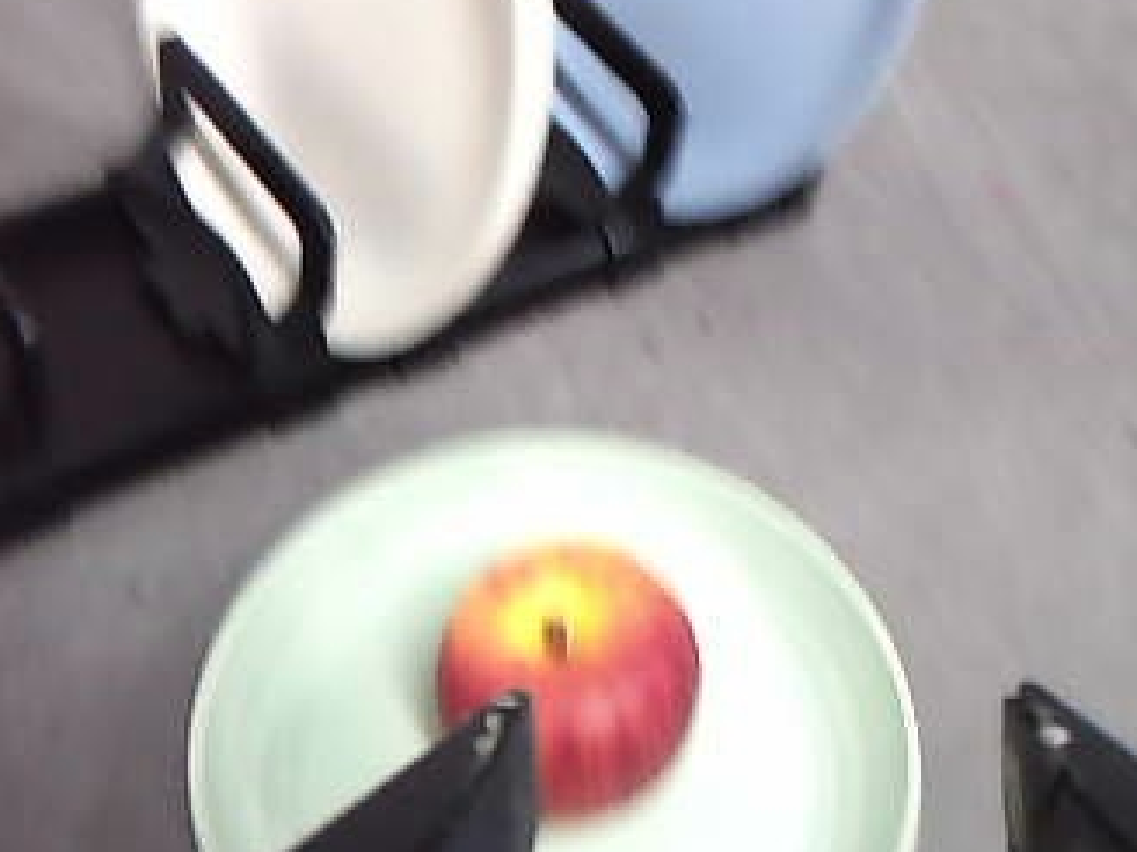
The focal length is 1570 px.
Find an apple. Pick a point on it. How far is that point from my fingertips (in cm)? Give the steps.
Where the fingertips would meet: pixel (771, 741), depth ≈ 13.3 cm
Apple: pixel (575, 627), depth ≈ 41.4 cm
Forward = object depth - fingertip depth = 41.4 - 13.3 = 28.1 cm
Right of the fingertips ≈ -5.2 cm
Down from the fingertips ≈ 2.7 cm
Straight-line distance = √(forward² + right² + down²) = √(28.1² + (-5.2)² + 2.7²) = 28.7 cm
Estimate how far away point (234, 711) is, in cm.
43.4
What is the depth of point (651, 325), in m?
0.580
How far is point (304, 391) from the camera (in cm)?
51.2
